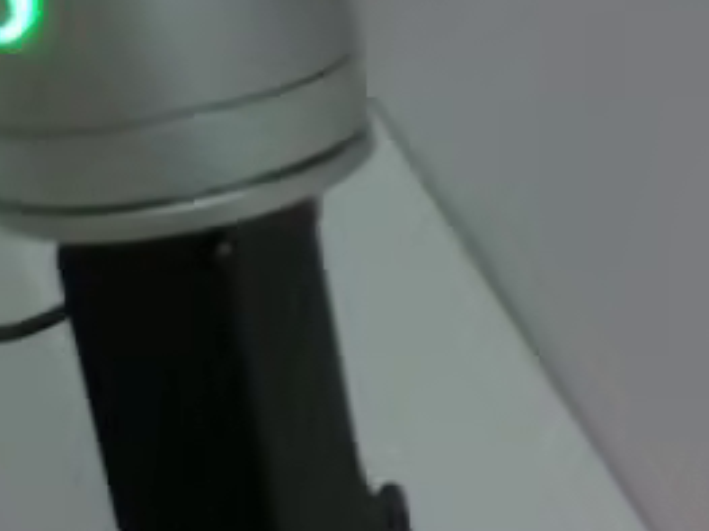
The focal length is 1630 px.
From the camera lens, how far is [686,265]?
0.582 metres

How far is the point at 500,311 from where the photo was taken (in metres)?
0.678

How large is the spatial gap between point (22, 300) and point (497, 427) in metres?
0.185

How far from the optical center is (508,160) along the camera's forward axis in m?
0.671

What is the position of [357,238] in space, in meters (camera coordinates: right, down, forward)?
(0.001, -0.011, 0.687)

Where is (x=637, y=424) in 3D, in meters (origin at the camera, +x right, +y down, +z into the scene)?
(0.102, 0.057, 0.604)

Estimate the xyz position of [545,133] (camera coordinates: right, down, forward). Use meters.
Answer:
(0.075, -0.052, 0.650)

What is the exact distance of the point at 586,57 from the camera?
2.060ft

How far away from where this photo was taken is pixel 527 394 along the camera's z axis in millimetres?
644

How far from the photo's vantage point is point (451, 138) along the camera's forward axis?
709 mm

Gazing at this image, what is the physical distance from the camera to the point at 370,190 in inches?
28.29

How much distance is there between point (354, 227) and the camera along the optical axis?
2.268 feet

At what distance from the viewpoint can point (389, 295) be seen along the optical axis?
0.665 metres
